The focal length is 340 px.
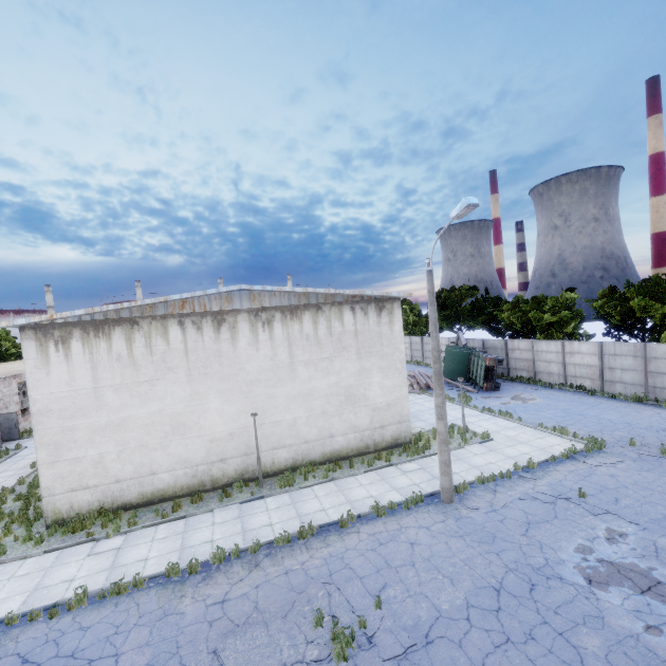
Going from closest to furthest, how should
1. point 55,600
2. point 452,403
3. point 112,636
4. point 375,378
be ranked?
point 112,636 → point 55,600 → point 375,378 → point 452,403

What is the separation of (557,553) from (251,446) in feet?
38.9

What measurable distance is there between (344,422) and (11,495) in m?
16.8

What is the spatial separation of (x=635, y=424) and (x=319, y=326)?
17.8 metres

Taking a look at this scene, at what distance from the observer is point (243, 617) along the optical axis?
829cm

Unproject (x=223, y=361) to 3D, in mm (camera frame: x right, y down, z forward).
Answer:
(-4910, 1293, 15202)

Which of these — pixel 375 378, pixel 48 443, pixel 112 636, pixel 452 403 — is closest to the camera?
pixel 112 636

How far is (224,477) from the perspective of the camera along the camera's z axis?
1523cm

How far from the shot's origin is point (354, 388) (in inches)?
677

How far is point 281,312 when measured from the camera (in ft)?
52.5

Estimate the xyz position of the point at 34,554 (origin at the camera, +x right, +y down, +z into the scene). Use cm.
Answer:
(-1020, 759, 1153)

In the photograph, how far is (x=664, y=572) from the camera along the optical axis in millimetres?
8444

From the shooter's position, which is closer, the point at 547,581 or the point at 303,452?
the point at 547,581

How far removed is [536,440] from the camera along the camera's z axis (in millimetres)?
17293

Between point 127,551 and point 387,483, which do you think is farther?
point 387,483

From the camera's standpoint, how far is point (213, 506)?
13.7 meters

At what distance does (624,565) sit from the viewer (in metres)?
8.80

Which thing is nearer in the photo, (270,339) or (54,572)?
(54,572)

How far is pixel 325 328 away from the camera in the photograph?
54.8 feet

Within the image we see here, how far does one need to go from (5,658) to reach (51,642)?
857mm

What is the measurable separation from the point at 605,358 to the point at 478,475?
1742 cm

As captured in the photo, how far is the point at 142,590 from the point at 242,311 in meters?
10.2

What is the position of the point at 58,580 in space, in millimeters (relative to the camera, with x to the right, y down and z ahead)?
(-8322, 7546, 10230)
